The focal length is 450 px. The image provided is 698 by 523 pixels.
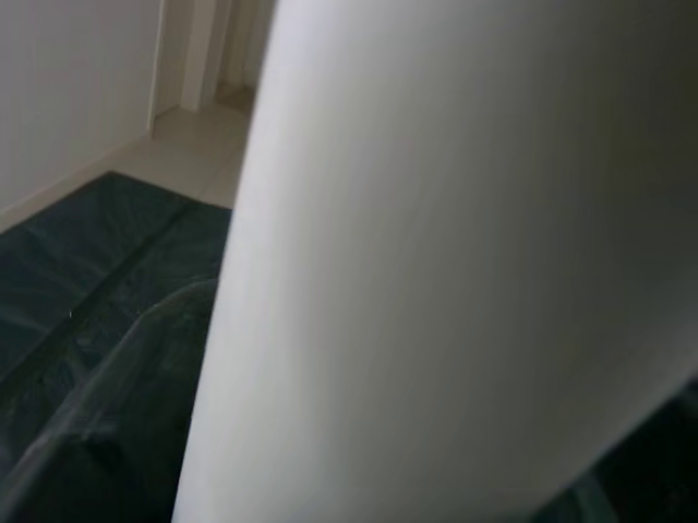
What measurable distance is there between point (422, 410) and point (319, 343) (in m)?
0.012

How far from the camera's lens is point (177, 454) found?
2.25 inches

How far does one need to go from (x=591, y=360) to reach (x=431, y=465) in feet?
0.066

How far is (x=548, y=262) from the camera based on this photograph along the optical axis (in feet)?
0.113

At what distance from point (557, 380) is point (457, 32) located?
0.102 ft

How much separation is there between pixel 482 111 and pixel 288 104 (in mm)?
17

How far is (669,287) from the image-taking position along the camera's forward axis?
0.033 m

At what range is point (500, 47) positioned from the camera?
0.033 metres

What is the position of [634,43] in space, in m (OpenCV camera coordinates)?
(0.019, -0.015, 0.030)

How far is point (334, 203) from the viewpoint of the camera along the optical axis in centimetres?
4.1

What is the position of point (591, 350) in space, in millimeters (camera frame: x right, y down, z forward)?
(21, 8, 39)

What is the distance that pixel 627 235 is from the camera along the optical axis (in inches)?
1.24

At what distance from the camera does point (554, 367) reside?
0.131 feet

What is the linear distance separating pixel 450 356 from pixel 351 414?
0.013 metres

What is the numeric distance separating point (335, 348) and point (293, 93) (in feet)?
0.079

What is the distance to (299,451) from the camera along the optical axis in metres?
0.049

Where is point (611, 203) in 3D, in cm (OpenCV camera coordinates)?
(1.9, -0.4, 3.3)

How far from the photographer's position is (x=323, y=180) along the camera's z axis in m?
0.040
